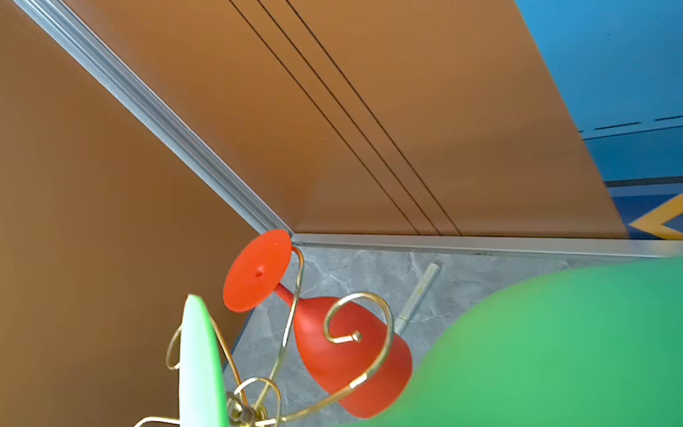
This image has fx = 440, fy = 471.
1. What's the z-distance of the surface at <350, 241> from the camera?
878 millimetres
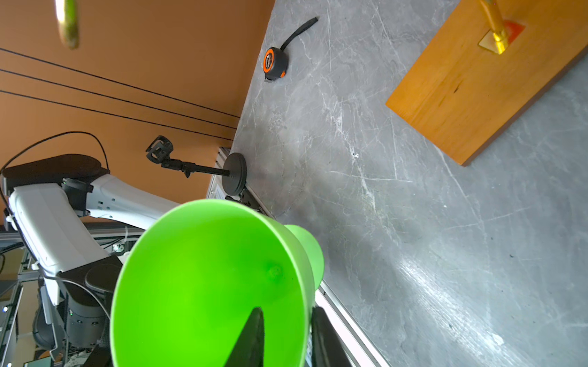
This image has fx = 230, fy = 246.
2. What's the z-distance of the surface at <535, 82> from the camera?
215 millimetres
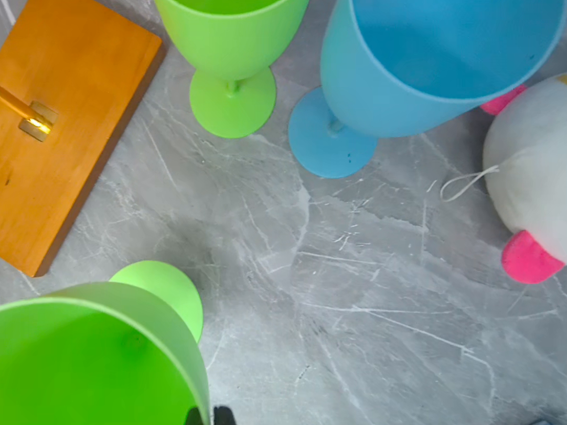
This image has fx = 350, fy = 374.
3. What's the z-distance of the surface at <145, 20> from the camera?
300 millimetres
